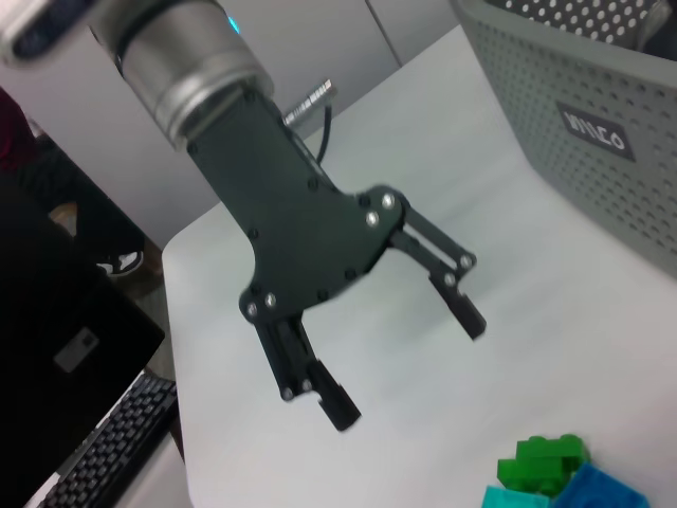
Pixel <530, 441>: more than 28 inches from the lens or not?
no
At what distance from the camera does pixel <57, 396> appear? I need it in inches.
28.6 inches
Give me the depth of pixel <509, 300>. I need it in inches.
15.8 inches
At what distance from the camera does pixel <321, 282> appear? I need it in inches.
10.7 inches
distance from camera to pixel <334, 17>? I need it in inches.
29.0 inches
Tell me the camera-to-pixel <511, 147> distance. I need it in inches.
20.0 inches
